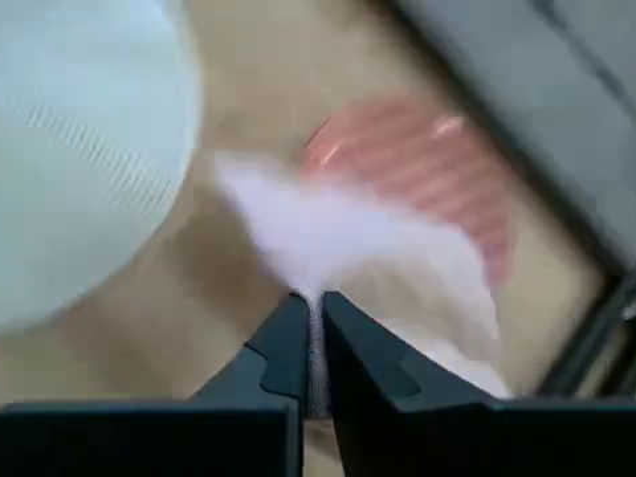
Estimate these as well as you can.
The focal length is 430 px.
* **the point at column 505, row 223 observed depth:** 451 millimeters.
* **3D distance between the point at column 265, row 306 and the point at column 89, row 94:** 215 millimeters.
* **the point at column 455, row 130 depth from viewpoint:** 449 millimeters.
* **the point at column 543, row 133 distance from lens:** 498 millimeters.
